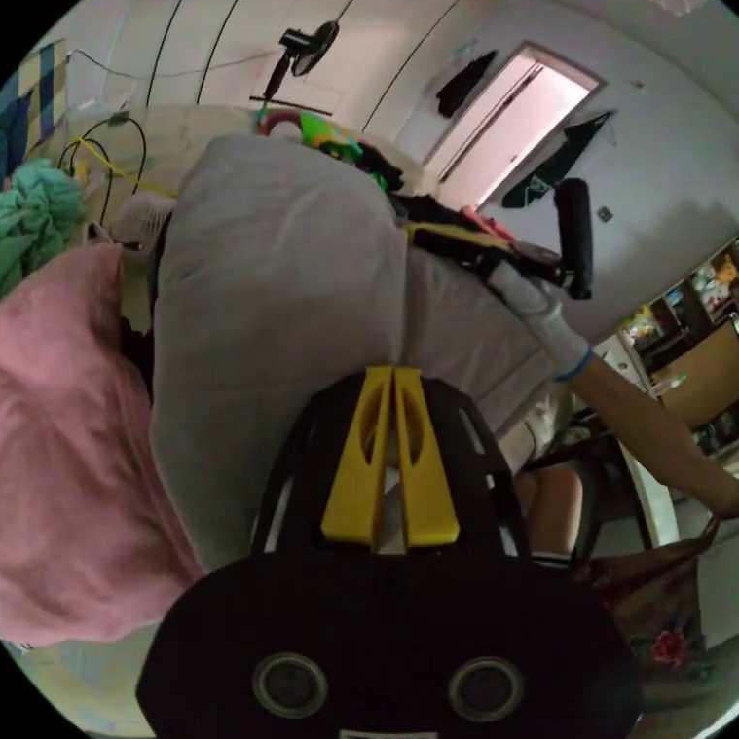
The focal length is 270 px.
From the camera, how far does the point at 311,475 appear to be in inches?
2.96

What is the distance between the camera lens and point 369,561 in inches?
1.95

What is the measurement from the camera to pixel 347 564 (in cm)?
4.9

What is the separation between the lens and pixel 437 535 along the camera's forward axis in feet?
0.190

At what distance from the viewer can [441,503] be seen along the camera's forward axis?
65mm

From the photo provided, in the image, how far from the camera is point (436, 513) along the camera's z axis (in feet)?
0.206

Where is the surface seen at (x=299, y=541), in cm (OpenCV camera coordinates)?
(-1.8, 4.2, 5.9)

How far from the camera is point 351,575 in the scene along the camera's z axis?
4.7 centimetres

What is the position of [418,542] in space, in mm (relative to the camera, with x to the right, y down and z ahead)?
(11, 42, 58)

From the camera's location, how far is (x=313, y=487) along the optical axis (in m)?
0.072

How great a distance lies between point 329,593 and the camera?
0.044 m
